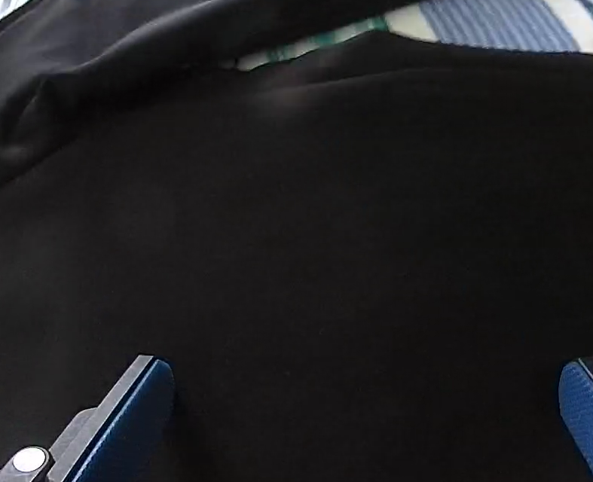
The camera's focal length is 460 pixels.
[request] Would the point at (x=18, y=263) be more than 3.7 inches from the camera in this shot? (yes/no)
[reply] yes
[request] please estimate depth for the point at (x=329, y=199)
In inches, please. No need to be exact.
[reply] around 5 inches
[request] What's the depth to the point at (x=166, y=110) (inches)? No need to be exact.
[reply] around 6 inches
[request] distance camera the point at (x=435, y=357)
In inches, please. No need to be exact.
[reply] around 4 inches
